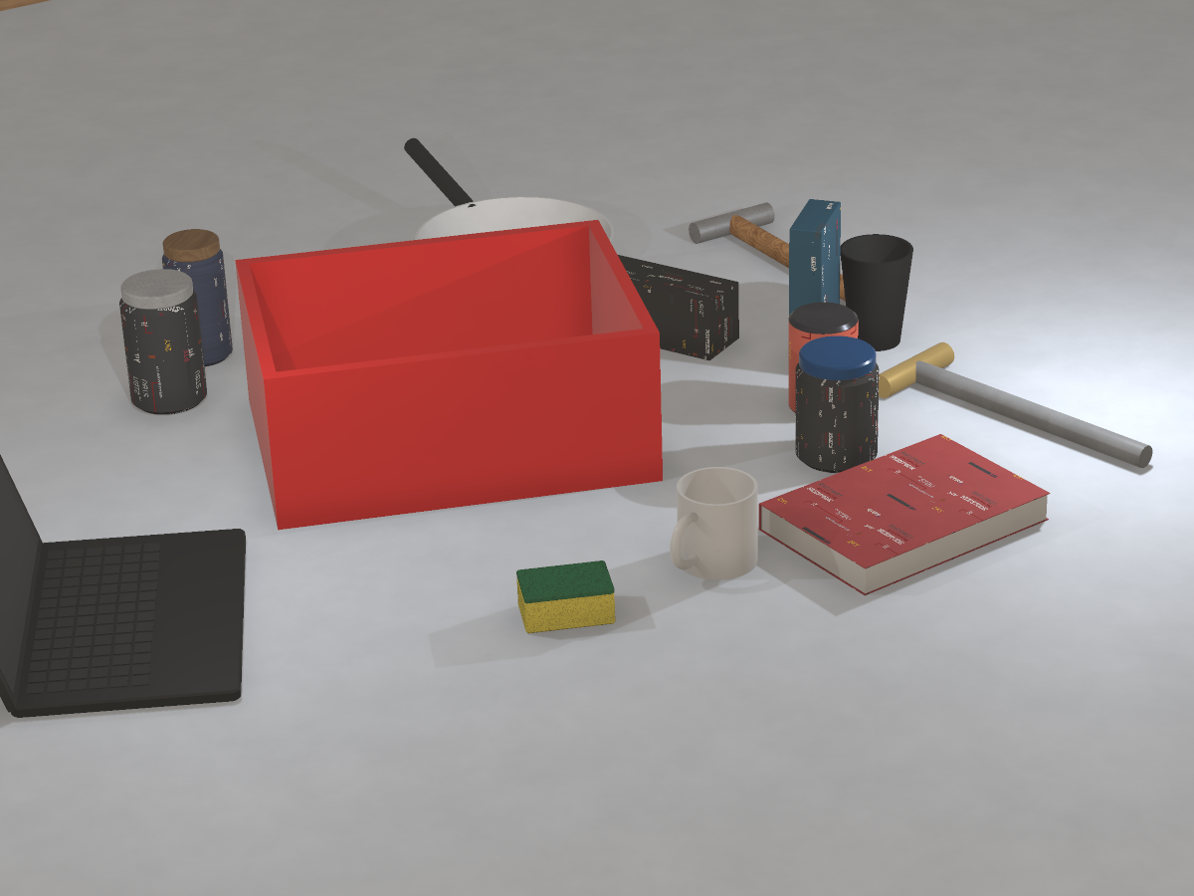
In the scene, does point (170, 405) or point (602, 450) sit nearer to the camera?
point (602, 450)

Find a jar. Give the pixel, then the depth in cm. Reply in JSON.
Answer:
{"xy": [162, 341], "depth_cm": 302.7}

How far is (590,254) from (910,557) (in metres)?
0.58

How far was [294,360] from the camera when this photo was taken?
3.07 m

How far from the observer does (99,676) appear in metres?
2.58

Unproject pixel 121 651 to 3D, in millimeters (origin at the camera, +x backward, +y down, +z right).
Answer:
(-2615, 190, -443)

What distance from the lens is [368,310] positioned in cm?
306.3

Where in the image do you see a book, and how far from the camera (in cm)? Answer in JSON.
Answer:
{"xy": [902, 513], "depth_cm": 276.6}

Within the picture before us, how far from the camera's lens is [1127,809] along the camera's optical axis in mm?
2365

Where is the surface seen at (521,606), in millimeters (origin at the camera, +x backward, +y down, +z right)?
(-2657, 150, -71)

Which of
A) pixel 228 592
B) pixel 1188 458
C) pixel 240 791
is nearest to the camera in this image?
pixel 240 791

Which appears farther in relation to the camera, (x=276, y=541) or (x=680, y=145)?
(x=680, y=145)

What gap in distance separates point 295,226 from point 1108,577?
126.8 centimetres

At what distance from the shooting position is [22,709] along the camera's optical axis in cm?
253.7

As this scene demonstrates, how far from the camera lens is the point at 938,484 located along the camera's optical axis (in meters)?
2.82

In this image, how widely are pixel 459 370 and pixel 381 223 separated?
30.32 inches

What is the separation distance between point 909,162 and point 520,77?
0.63m

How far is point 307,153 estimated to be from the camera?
147.47 inches

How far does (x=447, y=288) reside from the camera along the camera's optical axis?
3.07 m
